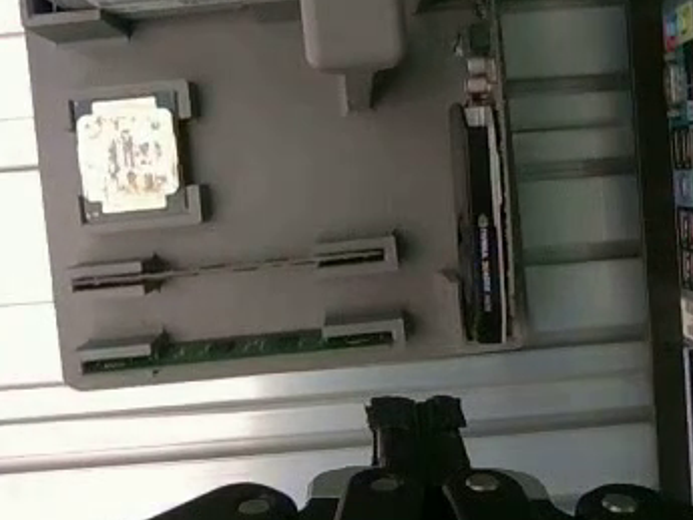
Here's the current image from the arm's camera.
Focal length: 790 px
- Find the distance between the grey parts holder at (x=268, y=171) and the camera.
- 36.0 cm, roughly.
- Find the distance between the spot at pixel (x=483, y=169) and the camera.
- 28.6 cm, roughly.
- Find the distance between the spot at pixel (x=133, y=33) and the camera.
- 35.6 cm, roughly.
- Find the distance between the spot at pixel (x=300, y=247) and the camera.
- 36.3 cm, roughly.
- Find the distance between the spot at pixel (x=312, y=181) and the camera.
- 36.0 cm, roughly.
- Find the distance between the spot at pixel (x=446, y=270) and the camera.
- 35.8 cm, roughly.
